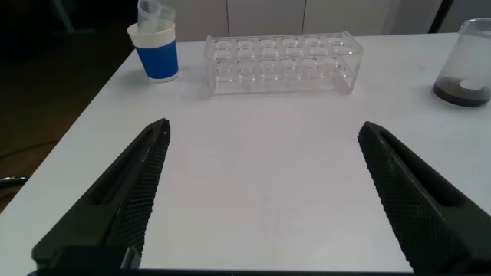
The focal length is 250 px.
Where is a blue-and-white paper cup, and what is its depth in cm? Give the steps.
Location: (154, 44)
Opposite edges: (138, 53), (176, 50)
Span in the image = sqrt((176 - 138)^2 + (53 - 50)^2) = 38 px
True span ≈ 6.4 cm
Depth = focal length * true span / span in the image = 250 * 6.4 / 38 = 42.1 cm
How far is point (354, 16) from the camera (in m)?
1.111
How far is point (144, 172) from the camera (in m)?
0.090
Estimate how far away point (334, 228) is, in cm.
23.7
